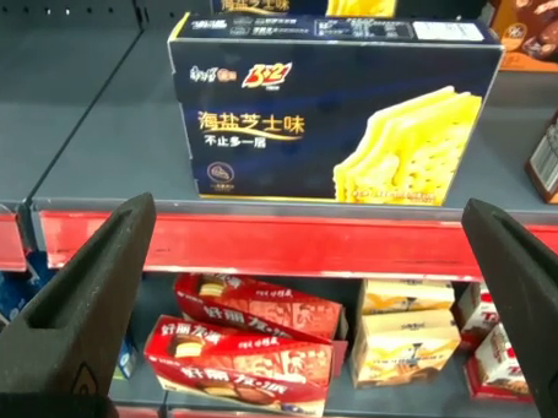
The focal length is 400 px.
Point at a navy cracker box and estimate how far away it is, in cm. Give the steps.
Pixel: (330, 103)
Opposite edges: (181, 105), (478, 114)
Size in the image = √((478 − 181)² + (114 − 105)²) = 297 px
Real size ≈ 15.1 cm
Depth = focal length × real size ÷ size in the image = 400 × 15.1 ÷ 297 = 20.3 cm
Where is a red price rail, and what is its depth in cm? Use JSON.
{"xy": [123, 159], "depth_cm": 28.3}
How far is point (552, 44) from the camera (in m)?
0.342
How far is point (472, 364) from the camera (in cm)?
55.1
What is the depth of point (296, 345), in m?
0.492
